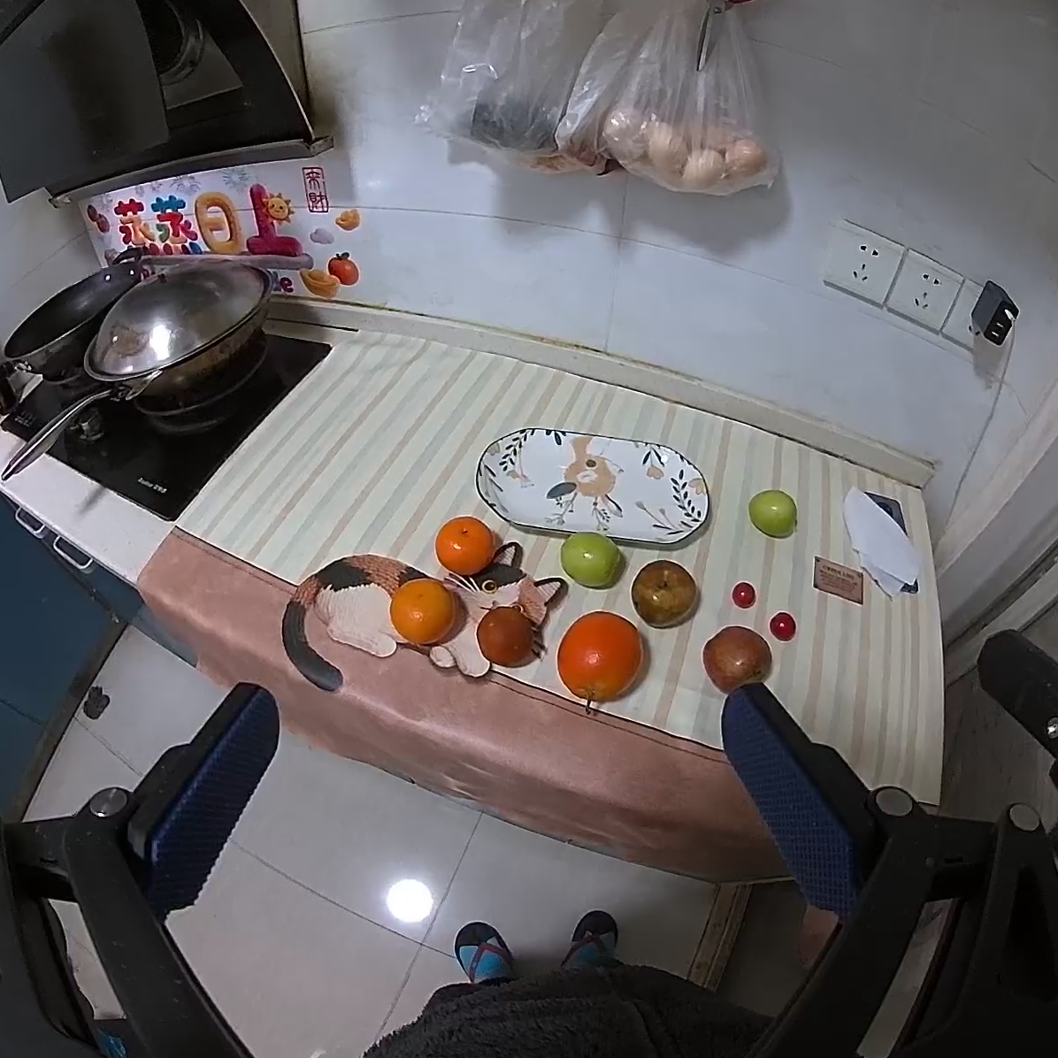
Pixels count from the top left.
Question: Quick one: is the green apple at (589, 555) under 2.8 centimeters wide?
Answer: no

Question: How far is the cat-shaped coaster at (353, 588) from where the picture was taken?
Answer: about 57 centimeters

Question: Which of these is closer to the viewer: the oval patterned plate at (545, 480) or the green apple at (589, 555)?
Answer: the green apple

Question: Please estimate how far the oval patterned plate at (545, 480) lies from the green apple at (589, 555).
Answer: about 14 centimeters

